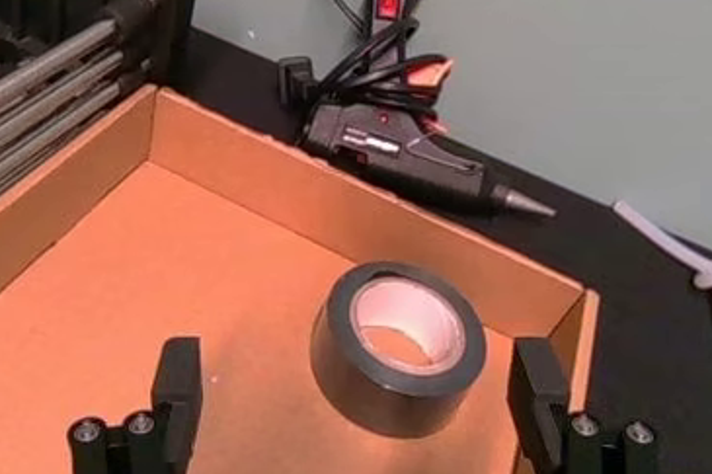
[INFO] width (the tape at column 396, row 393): 56 millimeters.
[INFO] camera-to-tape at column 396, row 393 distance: 250 millimeters.
